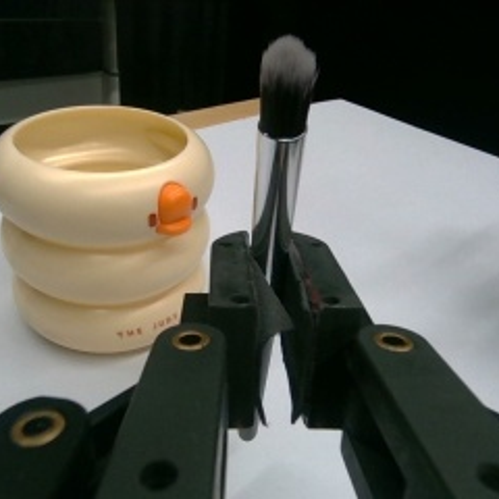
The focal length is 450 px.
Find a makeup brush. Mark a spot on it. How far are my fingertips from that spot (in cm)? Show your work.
Where the fingertips would meet: pixel (259, 279), depth ≈ 11.4 cm
Makeup brush: pixel (290, 67), depth ≈ 7.8 cm
Ahead = object depth − fingertip depth = 7.8 − 11.4 = -3.6 cm
Right of the fingertips ≈ 0.2 cm
Down from the fingertips ≈ -3.9 cm
Total distance = √(ahead² + right² + down²) = √((-3.6)² + 0.2² + (-3.9)²) = 5.3 cm
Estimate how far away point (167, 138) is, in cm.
23.9
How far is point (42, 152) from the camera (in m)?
0.228
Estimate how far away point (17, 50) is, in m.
1.477
